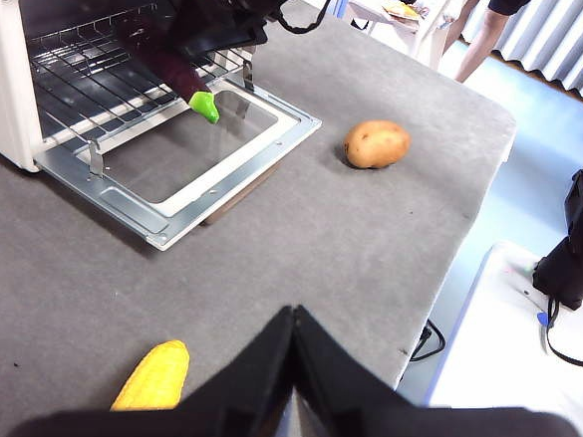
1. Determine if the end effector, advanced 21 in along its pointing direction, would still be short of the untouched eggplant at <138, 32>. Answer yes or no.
no
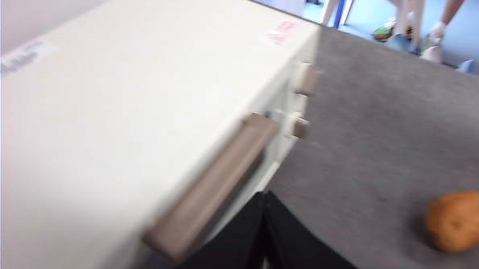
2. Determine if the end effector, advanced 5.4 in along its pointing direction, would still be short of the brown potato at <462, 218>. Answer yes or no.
yes
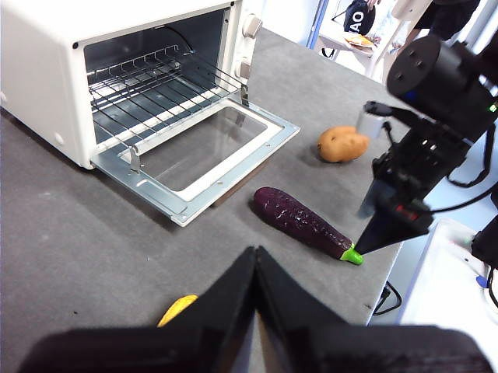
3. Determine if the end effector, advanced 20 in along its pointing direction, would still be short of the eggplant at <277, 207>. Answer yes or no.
no
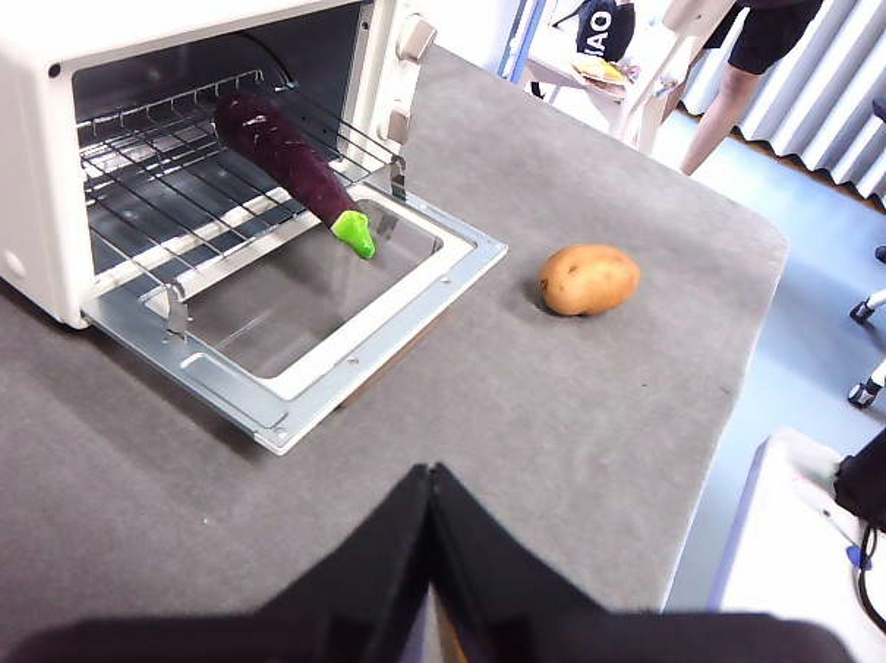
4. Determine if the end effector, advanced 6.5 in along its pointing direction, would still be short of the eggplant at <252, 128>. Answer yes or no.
yes
